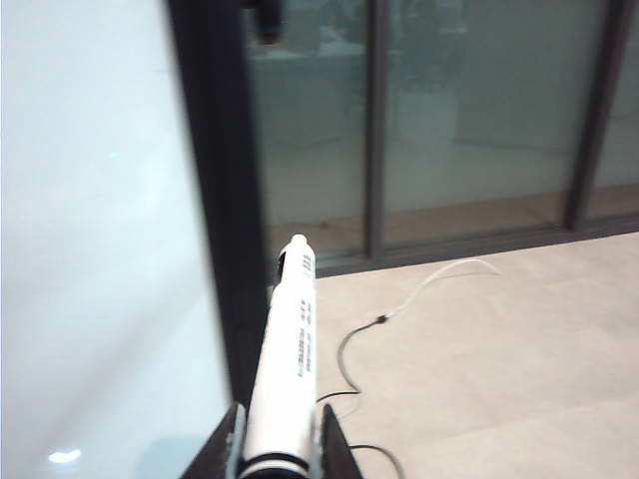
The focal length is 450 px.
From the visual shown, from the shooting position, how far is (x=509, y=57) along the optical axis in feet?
6.149

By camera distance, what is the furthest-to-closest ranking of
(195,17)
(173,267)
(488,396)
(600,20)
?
(600,20) → (488,396) → (173,267) → (195,17)

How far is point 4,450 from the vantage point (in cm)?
30.6

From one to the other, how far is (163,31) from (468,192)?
6.769ft

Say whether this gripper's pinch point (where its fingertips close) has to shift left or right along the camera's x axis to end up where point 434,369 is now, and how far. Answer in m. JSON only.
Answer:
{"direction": "right", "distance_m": 0.394}

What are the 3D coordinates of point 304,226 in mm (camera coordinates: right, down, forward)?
(-94, -54, 2025)

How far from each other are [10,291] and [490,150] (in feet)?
6.789

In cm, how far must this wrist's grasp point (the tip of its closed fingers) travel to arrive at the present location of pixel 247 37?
18.6

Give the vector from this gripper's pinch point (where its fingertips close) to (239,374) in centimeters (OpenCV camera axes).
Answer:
(-4.9, 5.5, 20.9)

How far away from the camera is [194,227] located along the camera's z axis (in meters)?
0.267

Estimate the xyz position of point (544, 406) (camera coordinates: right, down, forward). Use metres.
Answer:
(0.693, 0.532, 1.440)

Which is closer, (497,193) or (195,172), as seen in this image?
(195,172)

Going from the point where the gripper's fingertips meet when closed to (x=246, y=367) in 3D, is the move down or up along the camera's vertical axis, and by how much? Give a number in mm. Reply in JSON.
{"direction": "down", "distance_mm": 48}

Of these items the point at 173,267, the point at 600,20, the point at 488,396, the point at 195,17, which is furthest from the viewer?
the point at 600,20

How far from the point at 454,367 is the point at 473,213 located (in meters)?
0.868

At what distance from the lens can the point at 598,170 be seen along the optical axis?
223.6 centimetres

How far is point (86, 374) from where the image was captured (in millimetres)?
294

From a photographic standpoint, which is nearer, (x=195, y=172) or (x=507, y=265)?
(x=195, y=172)

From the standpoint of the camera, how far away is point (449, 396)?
1487 mm

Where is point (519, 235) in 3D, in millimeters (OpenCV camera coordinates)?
(991, -16, 2321)

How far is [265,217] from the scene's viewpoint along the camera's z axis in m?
0.259

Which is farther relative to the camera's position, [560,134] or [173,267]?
[560,134]

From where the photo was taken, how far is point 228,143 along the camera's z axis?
234 millimetres

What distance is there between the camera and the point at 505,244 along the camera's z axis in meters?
2.318

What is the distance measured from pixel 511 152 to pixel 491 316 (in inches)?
30.25

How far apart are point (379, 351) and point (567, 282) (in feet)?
3.343

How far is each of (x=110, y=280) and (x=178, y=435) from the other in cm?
13.8
